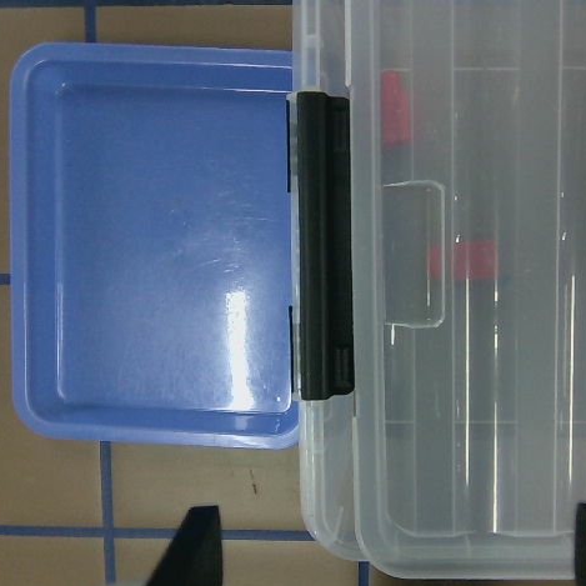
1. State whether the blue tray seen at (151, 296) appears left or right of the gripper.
left
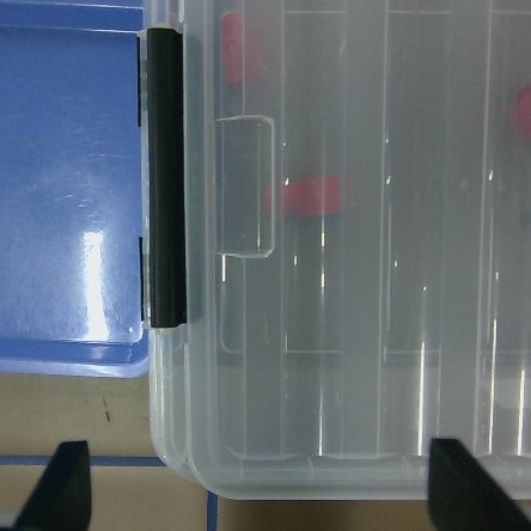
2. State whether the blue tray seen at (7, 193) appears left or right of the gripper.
left
